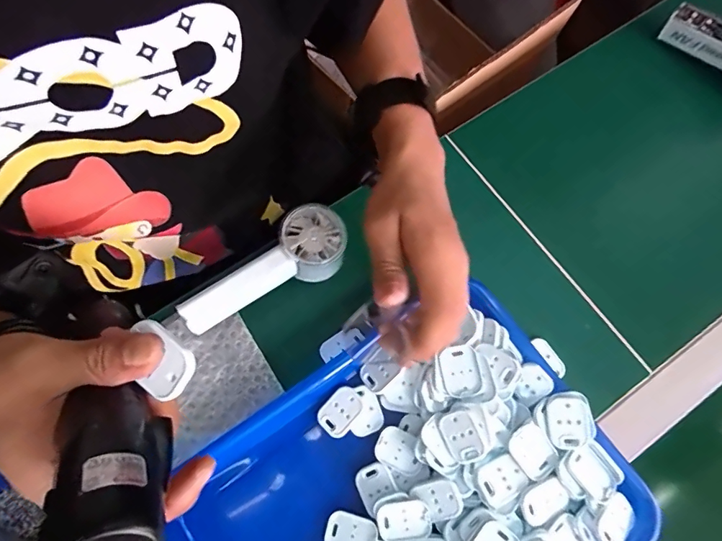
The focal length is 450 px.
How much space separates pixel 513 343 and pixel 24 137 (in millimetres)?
368

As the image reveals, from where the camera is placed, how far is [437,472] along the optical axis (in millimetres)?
356

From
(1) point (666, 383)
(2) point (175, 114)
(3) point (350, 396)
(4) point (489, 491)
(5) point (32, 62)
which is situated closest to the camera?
(5) point (32, 62)

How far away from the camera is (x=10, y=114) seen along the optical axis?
0.23 m

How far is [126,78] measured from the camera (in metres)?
0.24

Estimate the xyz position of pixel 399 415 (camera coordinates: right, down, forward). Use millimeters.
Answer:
(33, 123, 382)

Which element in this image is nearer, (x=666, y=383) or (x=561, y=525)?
(x=561, y=525)

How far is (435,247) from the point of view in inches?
11.08

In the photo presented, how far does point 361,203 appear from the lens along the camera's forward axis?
1.576ft

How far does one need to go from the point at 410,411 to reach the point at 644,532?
0.19 m

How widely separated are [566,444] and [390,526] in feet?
0.49

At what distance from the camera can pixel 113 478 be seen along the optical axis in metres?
0.16

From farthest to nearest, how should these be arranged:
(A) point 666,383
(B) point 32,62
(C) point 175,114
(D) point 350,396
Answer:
(A) point 666,383 > (D) point 350,396 > (C) point 175,114 > (B) point 32,62

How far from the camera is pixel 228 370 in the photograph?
0.40 m

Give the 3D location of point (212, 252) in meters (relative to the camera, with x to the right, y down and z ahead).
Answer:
(-0.138, -0.017, 0.418)

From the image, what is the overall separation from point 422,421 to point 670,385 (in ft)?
1.46

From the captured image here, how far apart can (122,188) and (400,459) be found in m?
0.29

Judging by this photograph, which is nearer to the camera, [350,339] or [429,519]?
[429,519]

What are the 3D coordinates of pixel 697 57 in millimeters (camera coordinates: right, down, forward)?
(369, -233, 492)

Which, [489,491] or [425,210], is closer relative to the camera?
[425,210]

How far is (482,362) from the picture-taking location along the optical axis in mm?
360

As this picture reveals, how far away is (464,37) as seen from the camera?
740 mm

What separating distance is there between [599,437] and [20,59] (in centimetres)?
44.0
